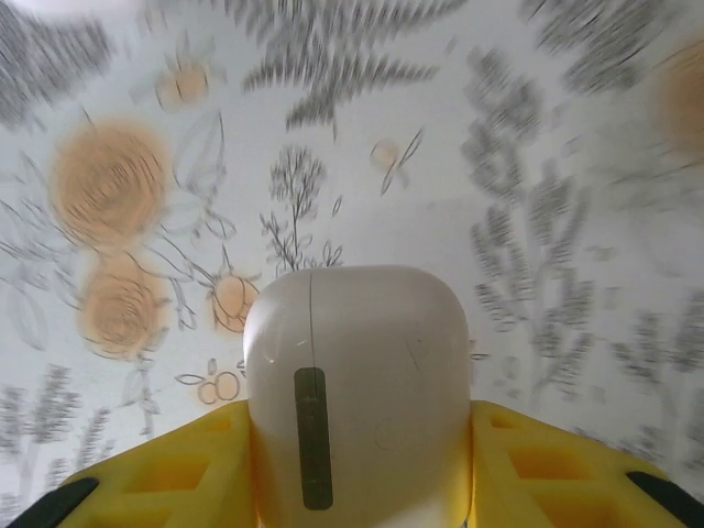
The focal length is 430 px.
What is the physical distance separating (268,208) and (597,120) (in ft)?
0.347

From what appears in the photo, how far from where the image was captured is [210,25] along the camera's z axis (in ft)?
0.457

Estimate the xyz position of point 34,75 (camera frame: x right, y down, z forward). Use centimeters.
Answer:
(-10.7, -6.3, 14.2)

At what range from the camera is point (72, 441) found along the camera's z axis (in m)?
0.137

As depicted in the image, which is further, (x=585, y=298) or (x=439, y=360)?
(x=585, y=298)

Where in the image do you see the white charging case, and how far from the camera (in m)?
[356,386], 0.076 m

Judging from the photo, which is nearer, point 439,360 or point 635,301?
point 439,360

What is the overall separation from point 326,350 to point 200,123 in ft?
0.321

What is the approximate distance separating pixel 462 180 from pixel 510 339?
0.051 metres

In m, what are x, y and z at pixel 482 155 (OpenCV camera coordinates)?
(0.039, -0.034, 0.133)

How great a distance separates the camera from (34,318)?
139 mm

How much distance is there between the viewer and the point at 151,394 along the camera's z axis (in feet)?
0.447

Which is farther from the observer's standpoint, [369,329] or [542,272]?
[542,272]

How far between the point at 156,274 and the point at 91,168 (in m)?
0.042

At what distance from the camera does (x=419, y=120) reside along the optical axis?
0.135 metres

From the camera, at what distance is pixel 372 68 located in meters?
0.136

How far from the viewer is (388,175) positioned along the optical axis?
134 millimetres

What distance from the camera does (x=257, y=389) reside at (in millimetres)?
78
